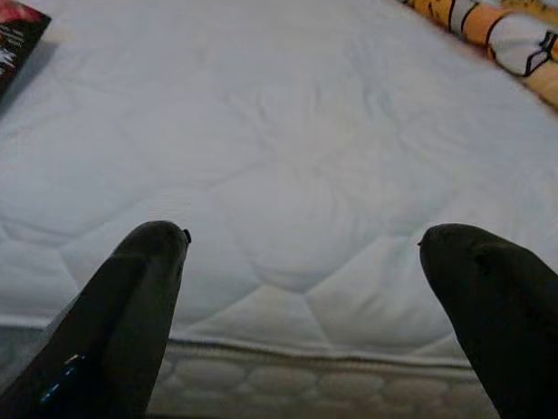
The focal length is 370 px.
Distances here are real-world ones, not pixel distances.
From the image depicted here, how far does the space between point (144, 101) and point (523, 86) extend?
546 millimetres

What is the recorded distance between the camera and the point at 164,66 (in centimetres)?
40.7

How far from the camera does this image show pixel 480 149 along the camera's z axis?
0.422m

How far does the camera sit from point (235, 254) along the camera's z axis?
0.294 meters

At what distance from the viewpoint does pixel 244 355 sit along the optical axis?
30.6 cm

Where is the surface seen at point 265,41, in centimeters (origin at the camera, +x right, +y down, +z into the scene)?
(-1.8, -22.6, 49.2)

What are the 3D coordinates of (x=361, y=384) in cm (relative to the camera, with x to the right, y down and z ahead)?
(7.3, 15.5, 32.8)

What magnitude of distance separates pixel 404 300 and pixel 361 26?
466 millimetres

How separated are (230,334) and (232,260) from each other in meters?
0.060

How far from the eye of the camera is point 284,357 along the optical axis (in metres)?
0.303

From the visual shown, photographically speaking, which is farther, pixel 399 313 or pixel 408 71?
pixel 408 71

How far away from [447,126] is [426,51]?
0.203 metres

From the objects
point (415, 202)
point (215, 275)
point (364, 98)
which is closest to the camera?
point (215, 275)

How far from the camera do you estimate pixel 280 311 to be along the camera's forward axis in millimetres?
292

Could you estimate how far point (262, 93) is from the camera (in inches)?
16.12

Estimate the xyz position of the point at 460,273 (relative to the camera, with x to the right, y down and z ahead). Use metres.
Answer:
(0.042, 0.015, 0.085)

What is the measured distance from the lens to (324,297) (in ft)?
0.973

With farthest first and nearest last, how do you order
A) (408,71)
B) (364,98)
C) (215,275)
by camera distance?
(408,71) > (364,98) > (215,275)

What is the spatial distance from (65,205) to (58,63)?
17.8 centimetres

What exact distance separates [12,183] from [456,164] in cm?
41.3

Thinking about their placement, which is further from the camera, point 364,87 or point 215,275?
point 364,87

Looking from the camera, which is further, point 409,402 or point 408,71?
point 408,71

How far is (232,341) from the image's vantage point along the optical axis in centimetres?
29.8
